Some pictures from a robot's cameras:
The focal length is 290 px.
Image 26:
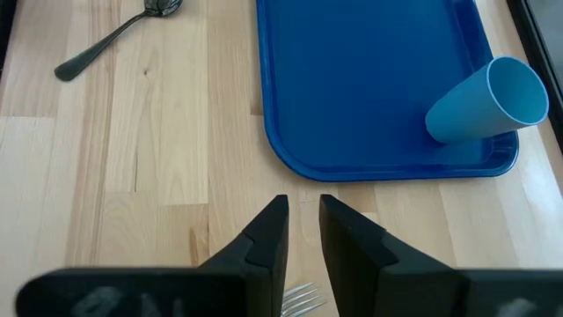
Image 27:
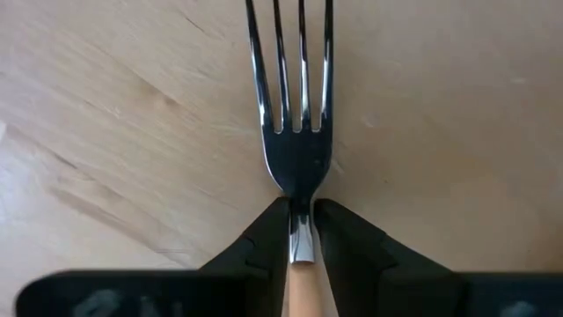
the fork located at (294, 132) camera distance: 3.9 inches
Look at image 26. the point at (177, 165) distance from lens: 11.5 inches
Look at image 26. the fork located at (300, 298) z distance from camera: 11.3 inches
